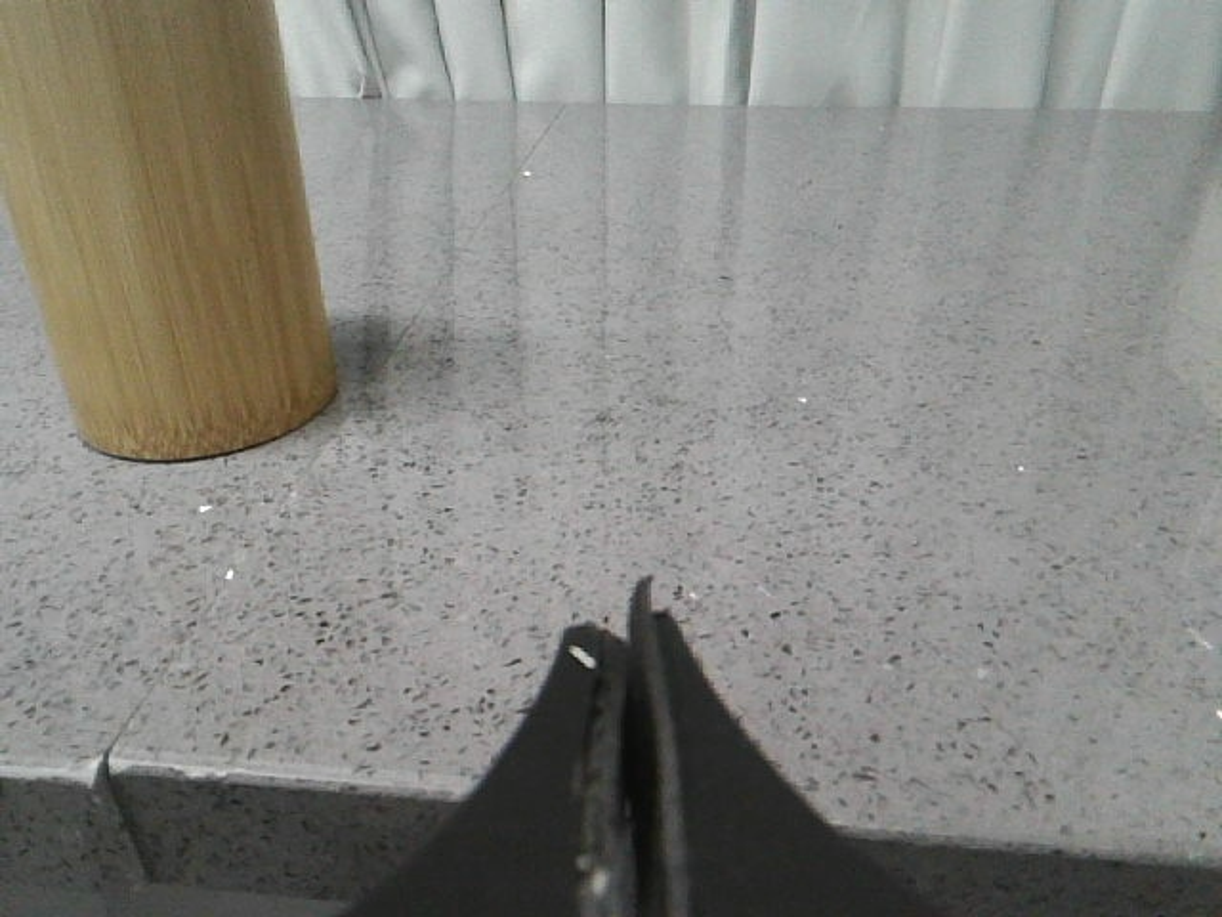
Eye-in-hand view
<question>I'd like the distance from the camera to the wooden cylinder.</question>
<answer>24.4 cm</answer>
